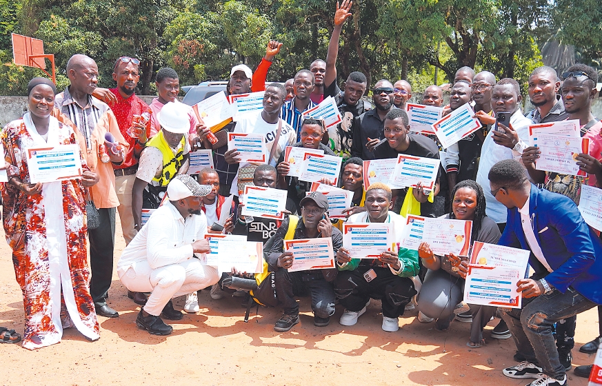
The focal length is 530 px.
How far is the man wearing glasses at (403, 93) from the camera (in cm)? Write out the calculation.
Opposite edges: (403, 79), (403, 109)
Real size ≈ 38.3 cm
Size in the image = 109 − 79 = 30 px
Depth = focal length × real size ÷ size in the image = 530 × 38.3 ÷ 30 = 676.6 cm
